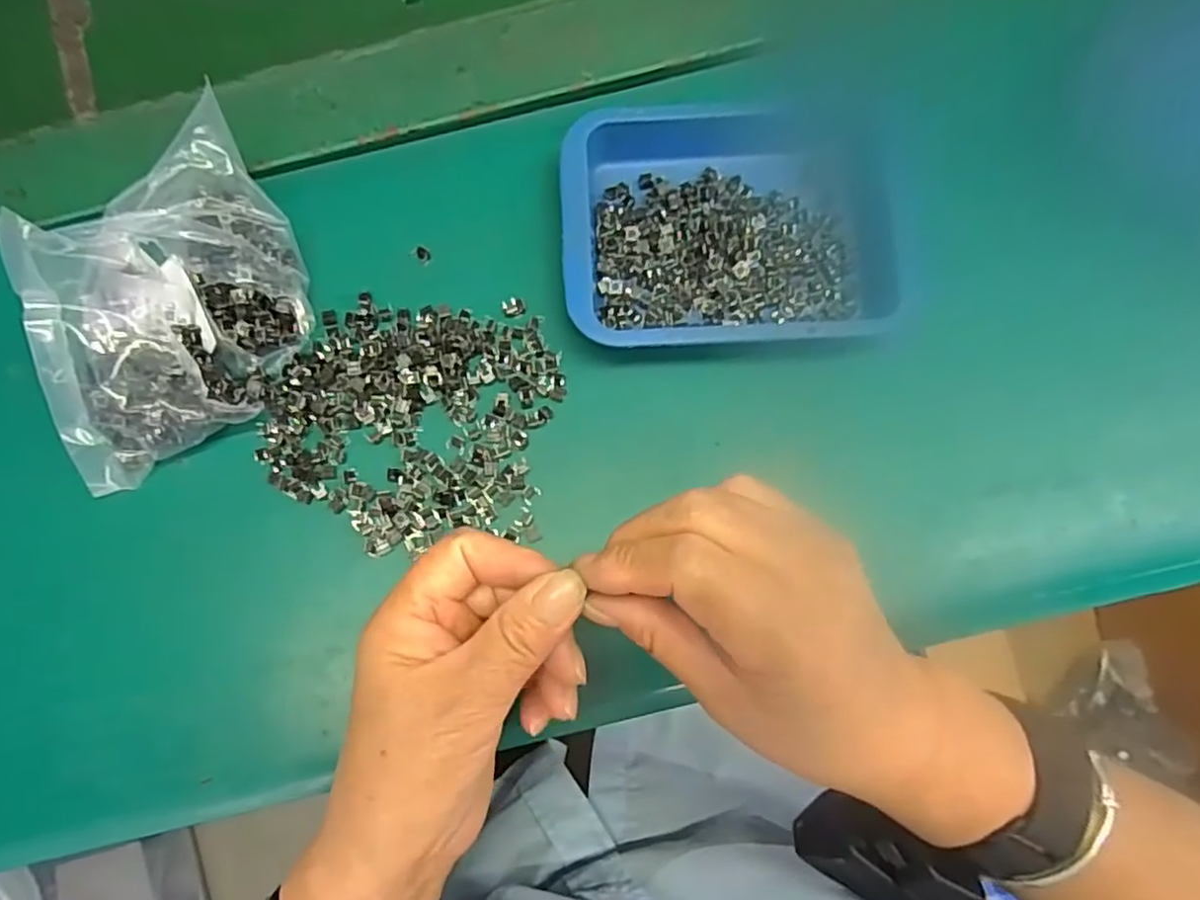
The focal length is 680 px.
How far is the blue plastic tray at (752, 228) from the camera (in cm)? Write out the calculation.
Opposite edges: (561, 226), (893, 226)
True size ~ 15.8 cm
Size in pixels = 893 - 561 = 332 px
Depth = focal length * true size / size in pixels = 680 * 15.8 / 332 = 32.4 cm
